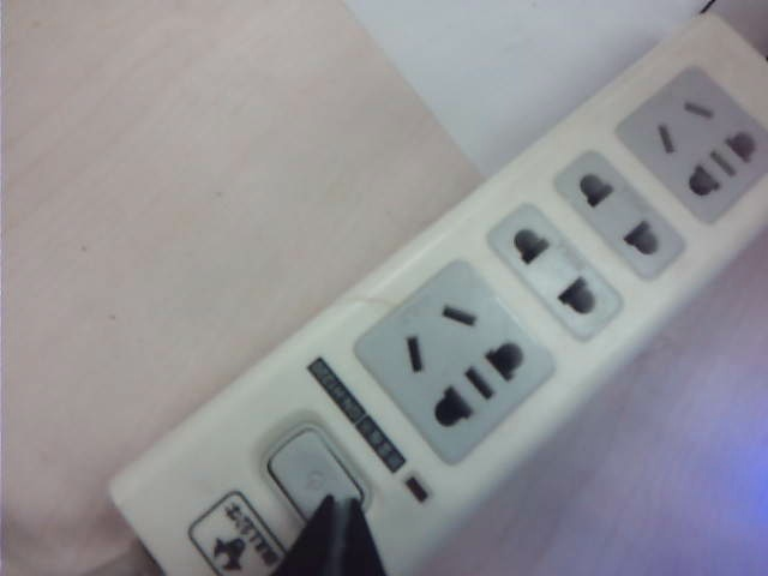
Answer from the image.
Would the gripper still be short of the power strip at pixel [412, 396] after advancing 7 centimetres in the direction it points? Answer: no
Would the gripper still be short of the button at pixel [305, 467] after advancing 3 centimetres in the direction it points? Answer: no
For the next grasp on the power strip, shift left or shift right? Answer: right
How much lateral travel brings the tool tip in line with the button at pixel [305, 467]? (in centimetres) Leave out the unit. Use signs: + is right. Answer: -0.9
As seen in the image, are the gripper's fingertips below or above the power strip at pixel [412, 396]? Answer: below
